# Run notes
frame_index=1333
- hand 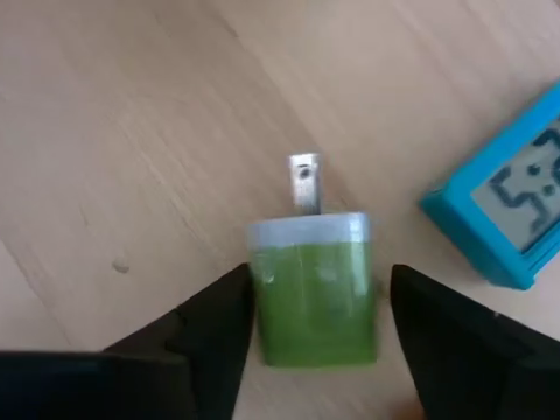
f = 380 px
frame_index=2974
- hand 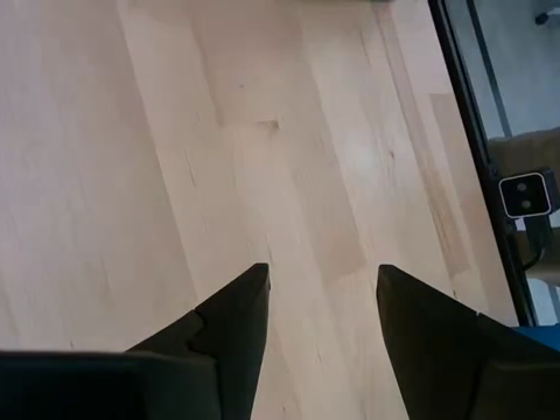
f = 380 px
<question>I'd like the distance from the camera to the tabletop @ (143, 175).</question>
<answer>23.5 cm</answer>
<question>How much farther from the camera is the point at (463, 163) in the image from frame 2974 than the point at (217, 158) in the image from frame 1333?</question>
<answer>27.8 cm</answer>
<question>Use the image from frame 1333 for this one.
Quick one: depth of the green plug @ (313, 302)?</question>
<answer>9.3 cm</answer>
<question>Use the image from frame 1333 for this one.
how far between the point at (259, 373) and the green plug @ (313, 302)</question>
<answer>3.4 cm</answer>
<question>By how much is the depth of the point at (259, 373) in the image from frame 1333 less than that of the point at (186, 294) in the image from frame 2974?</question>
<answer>12.6 cm</answer>
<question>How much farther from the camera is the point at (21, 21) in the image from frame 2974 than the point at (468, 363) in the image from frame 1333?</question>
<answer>15.1 cm</answer>
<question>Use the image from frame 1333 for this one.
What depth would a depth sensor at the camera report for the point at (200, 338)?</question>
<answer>6.4 cm</answer>
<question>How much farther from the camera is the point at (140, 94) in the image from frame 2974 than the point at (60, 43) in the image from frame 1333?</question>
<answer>12.1 cm</answer>
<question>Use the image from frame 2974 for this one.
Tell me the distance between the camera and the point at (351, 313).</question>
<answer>29.3 cm</answer>
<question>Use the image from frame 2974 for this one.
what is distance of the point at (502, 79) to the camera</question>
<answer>202.2 cm</answer>
